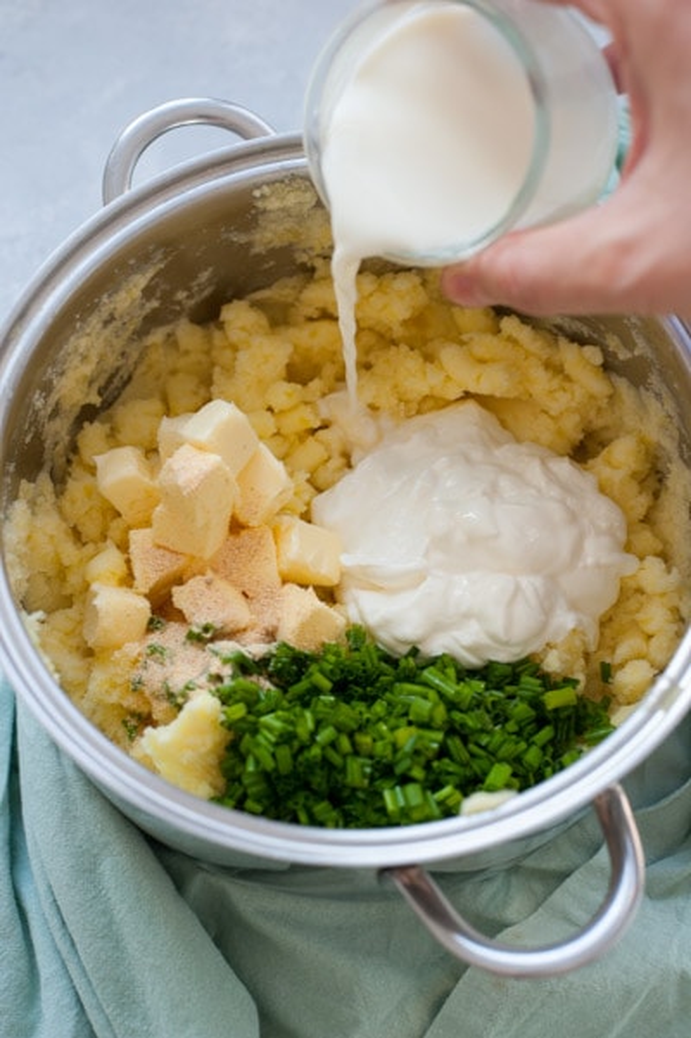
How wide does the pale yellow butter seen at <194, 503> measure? 0.9 in
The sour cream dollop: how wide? 4.1 in
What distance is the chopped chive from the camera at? 21.1 in
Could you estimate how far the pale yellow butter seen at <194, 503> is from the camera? 21.8 in
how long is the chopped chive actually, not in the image 4.4 in
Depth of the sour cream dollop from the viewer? 22.7 in
